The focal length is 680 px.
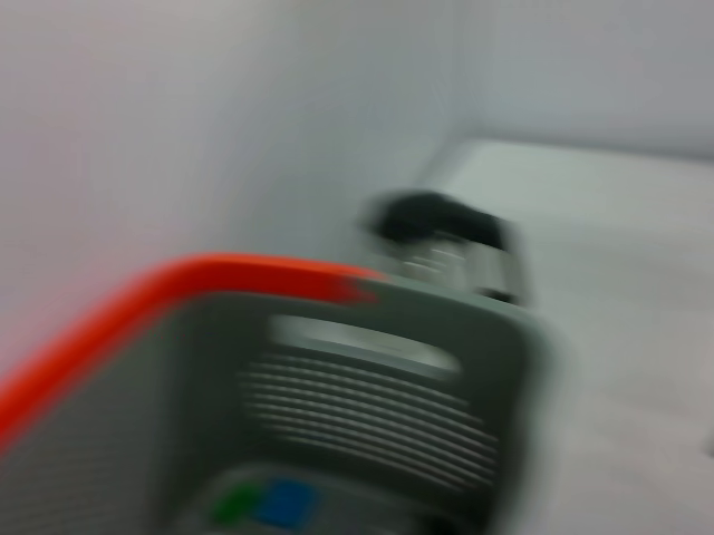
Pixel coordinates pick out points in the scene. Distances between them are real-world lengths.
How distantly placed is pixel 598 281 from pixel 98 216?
47.1 centimetres

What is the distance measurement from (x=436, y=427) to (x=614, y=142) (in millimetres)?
574

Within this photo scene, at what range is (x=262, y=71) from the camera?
1.550ft

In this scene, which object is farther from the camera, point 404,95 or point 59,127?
point 404,95

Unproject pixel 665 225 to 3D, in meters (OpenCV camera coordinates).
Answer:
(0.332, -0.049, 0.722)

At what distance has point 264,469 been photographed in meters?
0.511

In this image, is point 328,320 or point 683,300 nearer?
point 328,320

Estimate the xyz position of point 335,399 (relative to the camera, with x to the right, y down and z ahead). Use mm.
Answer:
(-10, 86, 457)

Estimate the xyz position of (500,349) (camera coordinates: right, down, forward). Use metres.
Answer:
(0.081, 0.041, 0.366)

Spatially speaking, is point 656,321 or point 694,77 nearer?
point 656,321

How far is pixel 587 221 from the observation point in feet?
2.436

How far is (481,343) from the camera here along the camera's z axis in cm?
37.1

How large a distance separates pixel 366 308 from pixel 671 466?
0.263 meters

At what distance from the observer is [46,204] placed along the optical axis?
352mm

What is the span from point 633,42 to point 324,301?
57.5 cm

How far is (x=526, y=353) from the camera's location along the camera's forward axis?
35.7cm

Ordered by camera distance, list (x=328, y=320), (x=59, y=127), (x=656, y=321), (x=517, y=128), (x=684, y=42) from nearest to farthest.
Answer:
(x=59, y=127) → (x=328, y=320) → (x=656, y=321) → (x=684, y=42) → (x=517, y=128)

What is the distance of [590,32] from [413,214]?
402mm

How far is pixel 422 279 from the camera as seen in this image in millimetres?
568

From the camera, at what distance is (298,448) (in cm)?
49.9

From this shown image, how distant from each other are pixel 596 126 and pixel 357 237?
1.273 ft

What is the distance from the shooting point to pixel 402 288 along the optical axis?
0.379m

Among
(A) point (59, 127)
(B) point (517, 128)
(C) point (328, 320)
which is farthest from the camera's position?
(B) point (517, 128)
